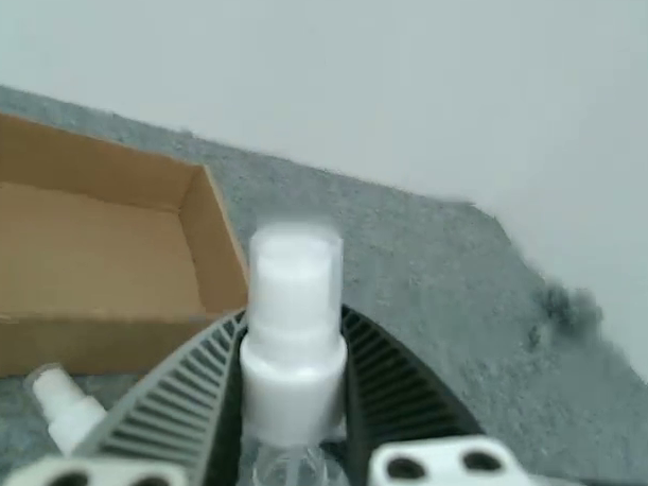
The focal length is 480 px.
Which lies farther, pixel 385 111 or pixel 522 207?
pixel 522 207

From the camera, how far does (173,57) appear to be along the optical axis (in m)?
0.451

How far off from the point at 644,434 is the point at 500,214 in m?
0.375

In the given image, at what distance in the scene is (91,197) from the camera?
35.1 cm

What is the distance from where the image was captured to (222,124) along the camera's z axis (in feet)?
1.702

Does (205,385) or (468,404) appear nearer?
(205,385)

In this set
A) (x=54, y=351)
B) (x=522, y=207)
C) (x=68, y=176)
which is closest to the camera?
(x=54, y=351)

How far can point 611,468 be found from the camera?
0.419 meters

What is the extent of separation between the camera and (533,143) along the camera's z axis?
2.431 ft

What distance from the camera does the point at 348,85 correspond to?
544 mm

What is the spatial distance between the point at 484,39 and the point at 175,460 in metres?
0.603

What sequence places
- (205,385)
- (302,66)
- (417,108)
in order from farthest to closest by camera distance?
(417,108), (302,66), (205,385)

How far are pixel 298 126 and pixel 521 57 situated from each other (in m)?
0.302

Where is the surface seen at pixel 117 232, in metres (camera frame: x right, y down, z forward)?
(-0.146, -0.007, 0.337)

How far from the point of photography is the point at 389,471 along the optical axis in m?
0.074

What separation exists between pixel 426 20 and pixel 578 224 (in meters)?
0.352

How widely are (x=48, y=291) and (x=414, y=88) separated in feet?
1.508

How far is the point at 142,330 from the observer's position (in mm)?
243

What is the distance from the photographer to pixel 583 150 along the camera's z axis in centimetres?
66.5

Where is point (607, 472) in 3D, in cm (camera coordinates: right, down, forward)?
(24.3, 19.7, 41.2)

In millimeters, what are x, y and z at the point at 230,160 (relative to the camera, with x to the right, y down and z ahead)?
(-98, -86, 499)

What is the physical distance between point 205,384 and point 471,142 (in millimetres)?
658

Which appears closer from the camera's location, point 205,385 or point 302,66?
point 205,385
